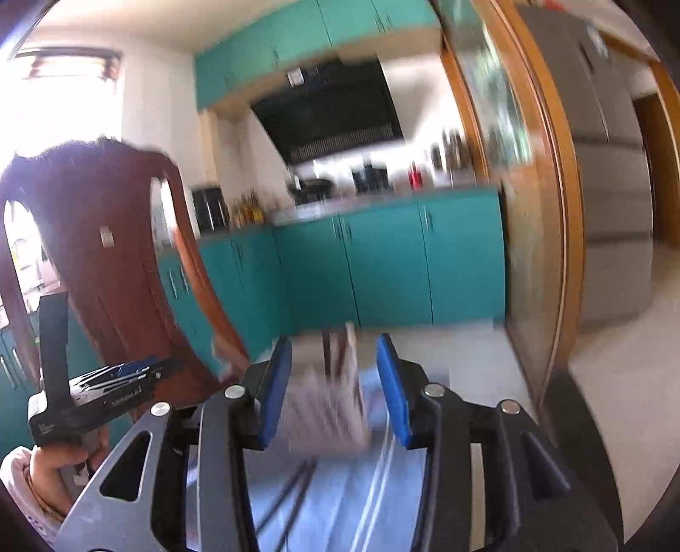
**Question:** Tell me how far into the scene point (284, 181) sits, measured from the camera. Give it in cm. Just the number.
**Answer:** 192.9

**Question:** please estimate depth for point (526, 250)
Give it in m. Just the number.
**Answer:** 0.867

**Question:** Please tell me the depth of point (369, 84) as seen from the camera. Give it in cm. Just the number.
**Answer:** 126.3

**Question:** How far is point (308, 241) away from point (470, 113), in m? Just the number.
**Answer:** 1.337

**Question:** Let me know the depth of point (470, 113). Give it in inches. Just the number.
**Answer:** 50.2

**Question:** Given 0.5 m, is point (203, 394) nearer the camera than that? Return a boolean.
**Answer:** true

